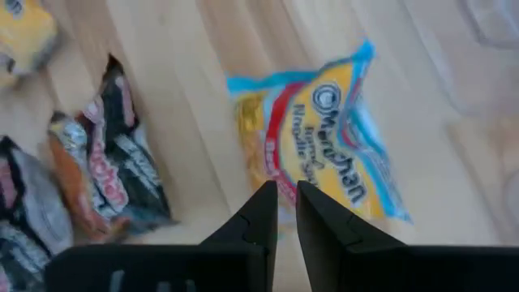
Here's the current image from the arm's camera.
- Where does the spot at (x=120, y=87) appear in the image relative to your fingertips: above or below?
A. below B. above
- B. above
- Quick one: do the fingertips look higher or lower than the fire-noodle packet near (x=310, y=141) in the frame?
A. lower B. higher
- A. lower
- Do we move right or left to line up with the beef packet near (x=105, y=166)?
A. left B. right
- A. left
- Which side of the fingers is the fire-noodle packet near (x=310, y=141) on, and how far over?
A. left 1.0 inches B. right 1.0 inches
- B. right 1.0 inches
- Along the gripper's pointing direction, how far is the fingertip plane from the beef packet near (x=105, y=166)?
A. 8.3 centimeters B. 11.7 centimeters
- A. 8.3 centimeters
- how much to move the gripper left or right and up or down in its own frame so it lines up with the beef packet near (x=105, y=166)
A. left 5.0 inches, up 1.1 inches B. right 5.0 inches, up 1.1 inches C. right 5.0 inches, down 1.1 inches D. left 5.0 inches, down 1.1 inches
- D. left 5.0 inches, down 1.1 inches
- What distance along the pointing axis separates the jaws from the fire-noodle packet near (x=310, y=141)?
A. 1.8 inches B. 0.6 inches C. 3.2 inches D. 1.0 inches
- C. 3.2 inches
